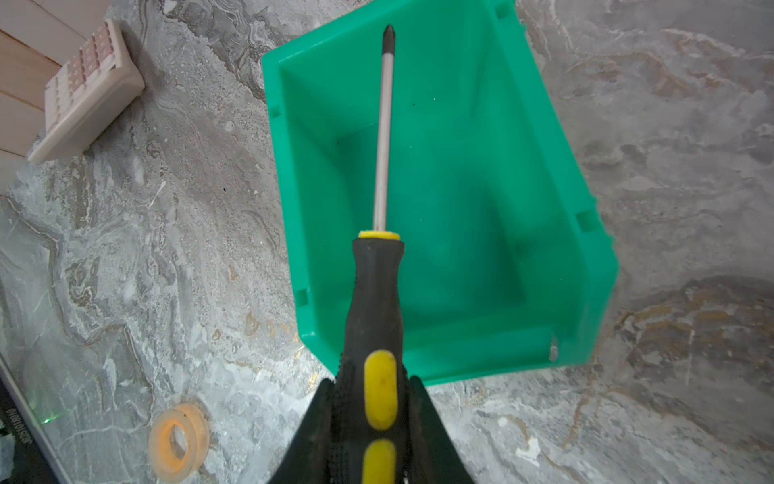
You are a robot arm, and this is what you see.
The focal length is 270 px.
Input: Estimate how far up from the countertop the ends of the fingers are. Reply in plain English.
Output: The fingertips are 3.6 inches off the countertop.
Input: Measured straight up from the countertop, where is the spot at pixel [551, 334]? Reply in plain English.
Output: The spot at pixel [551, 334] is 1.8 inches above the countertop.
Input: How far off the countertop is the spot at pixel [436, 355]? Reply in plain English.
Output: Measured up from the countertop, the spot at pixel [436, 355] is at 1.7 inches.
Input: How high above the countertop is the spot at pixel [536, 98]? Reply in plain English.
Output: The spot at pixel [536, 98] is 3.0 inches above the countertop.
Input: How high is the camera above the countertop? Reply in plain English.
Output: The lens's height over the countertop is 7.5 inches.
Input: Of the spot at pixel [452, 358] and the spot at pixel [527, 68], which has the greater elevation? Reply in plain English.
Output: Of the spot at pixel [452, 358] and the spot at pixel [527, 68], the spot at pixel [527, 68] is higher.
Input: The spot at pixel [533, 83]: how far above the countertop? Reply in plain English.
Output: The spot at pixel [533, 83] is 3.0 inches above the countertop.
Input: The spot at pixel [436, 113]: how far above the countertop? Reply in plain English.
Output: The spot at pixel [436, 113] is 0.0 inches above the countertop.
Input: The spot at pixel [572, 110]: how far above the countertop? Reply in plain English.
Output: Measured up from the countertop, the spot at pixel [572, 110] is at 0.0 inches.
